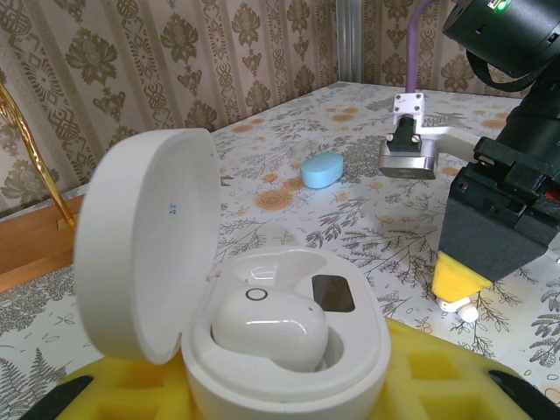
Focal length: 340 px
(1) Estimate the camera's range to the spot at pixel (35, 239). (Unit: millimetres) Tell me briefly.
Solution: 356 mm.
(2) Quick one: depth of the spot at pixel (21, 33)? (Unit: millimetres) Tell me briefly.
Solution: Looks like 414 mm.
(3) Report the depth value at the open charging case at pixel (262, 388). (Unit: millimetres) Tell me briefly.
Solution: Depth: 50 mm.
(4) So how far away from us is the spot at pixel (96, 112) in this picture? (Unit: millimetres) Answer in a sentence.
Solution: It's roughly 498 mm from the lens.
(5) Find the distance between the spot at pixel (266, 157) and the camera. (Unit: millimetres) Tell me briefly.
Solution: 503 mm from the camera.
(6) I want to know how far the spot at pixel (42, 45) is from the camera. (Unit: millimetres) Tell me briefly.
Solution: About 431 mm from the camera.
